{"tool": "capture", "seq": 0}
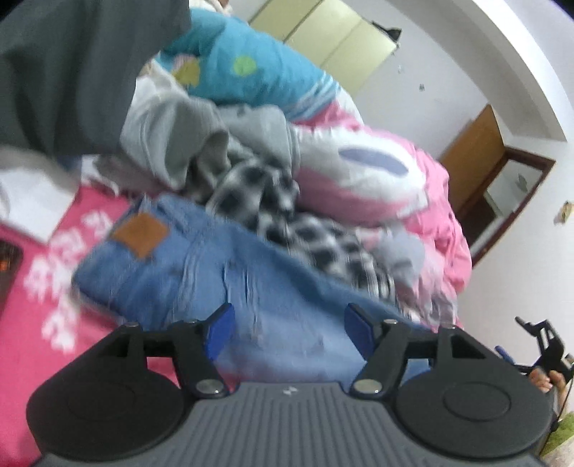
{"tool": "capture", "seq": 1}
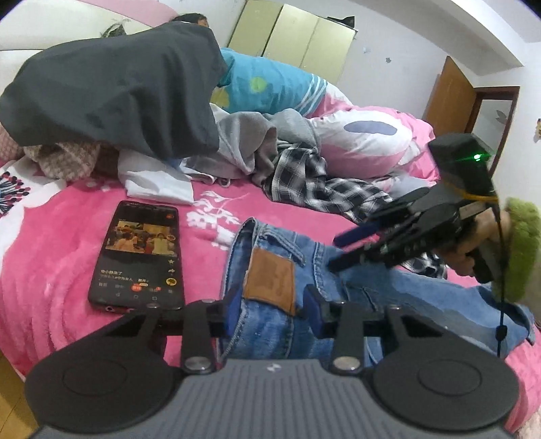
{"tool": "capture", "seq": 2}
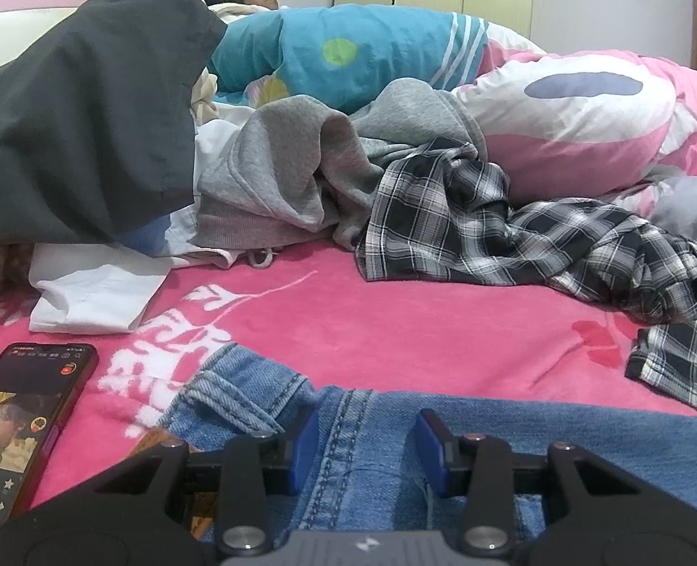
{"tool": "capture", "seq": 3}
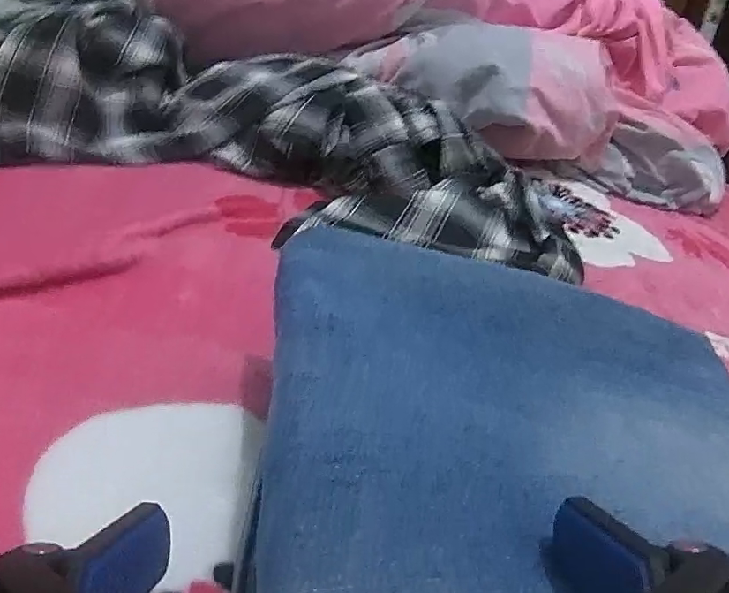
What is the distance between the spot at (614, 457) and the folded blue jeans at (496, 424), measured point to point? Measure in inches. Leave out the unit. 2
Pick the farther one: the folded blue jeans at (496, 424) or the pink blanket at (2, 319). pink blanket
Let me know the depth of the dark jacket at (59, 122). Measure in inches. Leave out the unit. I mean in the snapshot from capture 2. 9
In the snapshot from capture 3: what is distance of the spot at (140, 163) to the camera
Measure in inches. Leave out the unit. 18
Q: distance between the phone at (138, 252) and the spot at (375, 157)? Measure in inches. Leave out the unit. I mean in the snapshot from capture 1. 26
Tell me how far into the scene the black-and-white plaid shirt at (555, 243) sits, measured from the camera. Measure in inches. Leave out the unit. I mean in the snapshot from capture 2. 14
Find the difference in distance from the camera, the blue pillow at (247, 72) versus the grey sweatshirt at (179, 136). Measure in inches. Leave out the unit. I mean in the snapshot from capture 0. 7
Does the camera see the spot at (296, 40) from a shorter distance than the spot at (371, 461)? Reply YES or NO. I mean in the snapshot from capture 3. NO
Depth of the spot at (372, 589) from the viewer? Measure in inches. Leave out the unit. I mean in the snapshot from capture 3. 5
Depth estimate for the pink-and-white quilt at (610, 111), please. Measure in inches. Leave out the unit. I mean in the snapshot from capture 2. 17
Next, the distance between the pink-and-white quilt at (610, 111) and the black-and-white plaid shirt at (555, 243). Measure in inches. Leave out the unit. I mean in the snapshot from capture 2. 10
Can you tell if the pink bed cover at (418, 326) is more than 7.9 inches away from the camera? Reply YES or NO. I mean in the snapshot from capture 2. YES
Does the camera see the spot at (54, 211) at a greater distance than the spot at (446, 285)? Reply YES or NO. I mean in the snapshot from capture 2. NO
